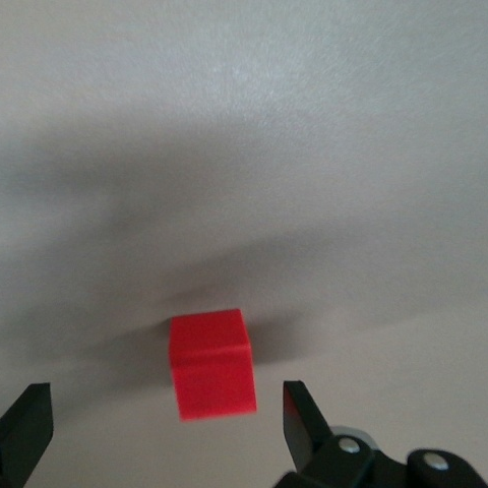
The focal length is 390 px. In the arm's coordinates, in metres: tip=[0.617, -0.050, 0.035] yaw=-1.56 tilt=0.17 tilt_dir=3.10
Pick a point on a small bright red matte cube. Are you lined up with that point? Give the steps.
Small bright red matte cube: pixel (212, 362)
Going straight down, the gripper lands at: (168, 382)
Error right in the image ≈ 0.019 m
Error up in the image ≈ 0.010 m
Image right, in the arm's axes = (cos(yaw), sin(yaw)) = (cos(-1.56), sin(-1.56)) = (0.011, -1.000)
Image up, in the arm's axes = (-sin(yaw), cos(yaw)) = (1.000, 0.011)
Move = error right × image right + error up × image up = 0.019 × (0.011, -1.000) + 0.010 × (1.000, 0.011) = (0.010, -0.019) m
New position = tip + move = (0.617, -0.050) + (0.010, -0.019) = (0.627, -0.069) m
Length of the move = √(0.010² + (-0.019)²) = 0.021 m
Lined up (within 0.02 m)? 0.021 ≥ 0.02, so no
